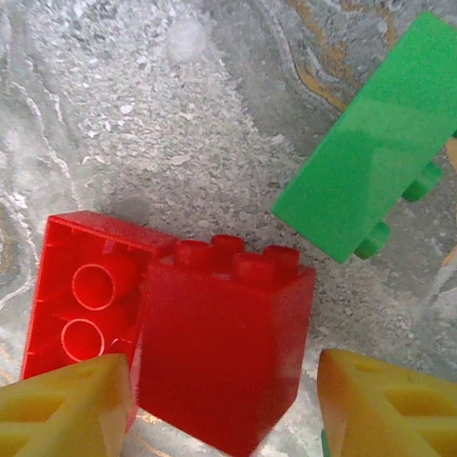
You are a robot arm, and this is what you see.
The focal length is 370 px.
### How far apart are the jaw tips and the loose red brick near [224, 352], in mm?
12mm

